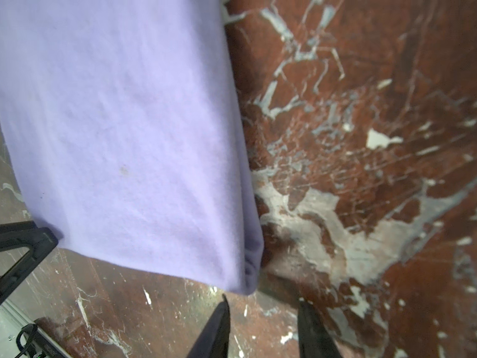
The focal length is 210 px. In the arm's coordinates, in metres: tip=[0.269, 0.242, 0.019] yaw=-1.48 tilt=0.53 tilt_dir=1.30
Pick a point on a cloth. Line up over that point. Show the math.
Cloth: pixel (112, 76)
Going straight down, the gripper lands at: (269, 296)
Error right in the picture ≈ -0.069 m
Error up in the picture ≈ 0.094 m
Picture right, in the arm's axes = (cos(yaw), sin(yaw)) = (cos(-1.48), sin(-1.48)) = (0.091, -0.996)
Picture up, in the arm's axes = (-sin(yaw), cos(yaw)) = (0.996, 0.091)
Move = error right * picture right + error up * picture up = -0.069 * (0.091, -0.996) + 0.094 * (0.996, 0.091) = (0.087, 0.077) m
Target = tip + move = (0.269, 0.242) + (0.087, 0.077) = (0.356, 0.319) m
Length of the move = sqrt(0.087^2 + 0.077^2) = 0.116 m
Lined up before the move (within 0.02 m)? 0.116 >= 0.02, so no
